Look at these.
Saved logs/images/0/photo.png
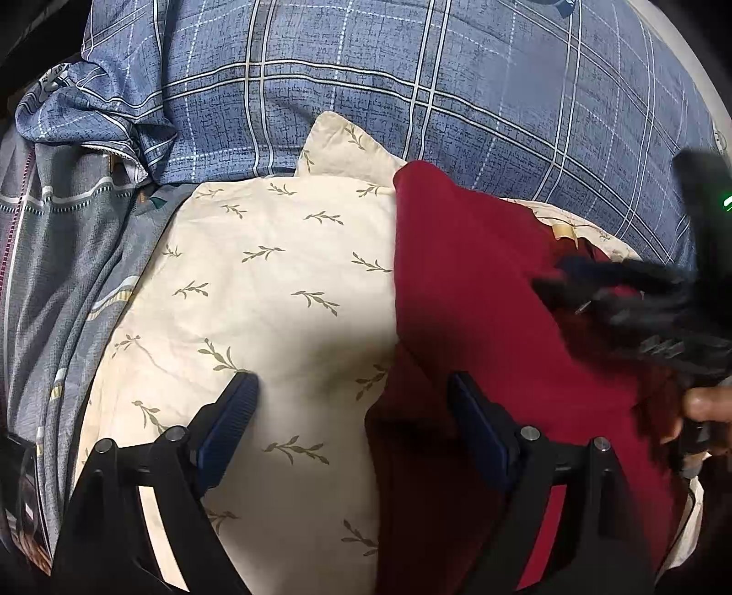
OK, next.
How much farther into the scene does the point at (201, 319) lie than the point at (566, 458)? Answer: 6.9 cm
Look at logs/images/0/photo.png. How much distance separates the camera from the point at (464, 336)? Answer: 12.9 cm
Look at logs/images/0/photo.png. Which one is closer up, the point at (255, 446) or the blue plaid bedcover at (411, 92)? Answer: The point at (255, 446)
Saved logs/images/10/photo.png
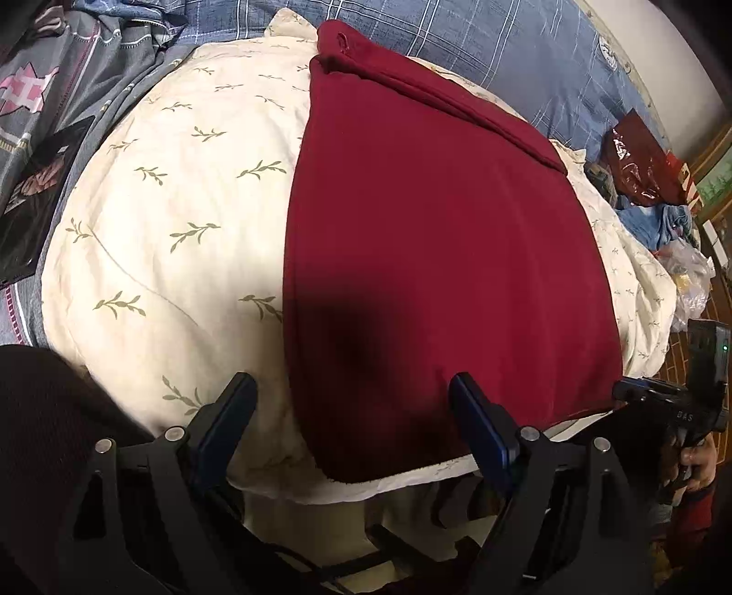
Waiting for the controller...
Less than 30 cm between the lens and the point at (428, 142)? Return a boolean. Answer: True
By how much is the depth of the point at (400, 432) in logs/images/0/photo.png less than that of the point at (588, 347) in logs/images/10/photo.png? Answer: 6.5 cm
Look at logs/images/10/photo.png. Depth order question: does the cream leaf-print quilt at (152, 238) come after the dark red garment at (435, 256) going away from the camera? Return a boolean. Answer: False
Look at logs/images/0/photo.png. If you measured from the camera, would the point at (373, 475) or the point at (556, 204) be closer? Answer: The point at (373, 475)
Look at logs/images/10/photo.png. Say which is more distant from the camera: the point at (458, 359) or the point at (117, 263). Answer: The point at (458, 359)
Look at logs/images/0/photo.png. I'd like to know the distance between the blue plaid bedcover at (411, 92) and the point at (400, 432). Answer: 24.4 cm
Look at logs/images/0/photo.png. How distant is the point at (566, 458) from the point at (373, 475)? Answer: 7.4 cm
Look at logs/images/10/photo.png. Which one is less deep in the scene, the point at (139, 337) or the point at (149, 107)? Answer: The point at (139, 337)
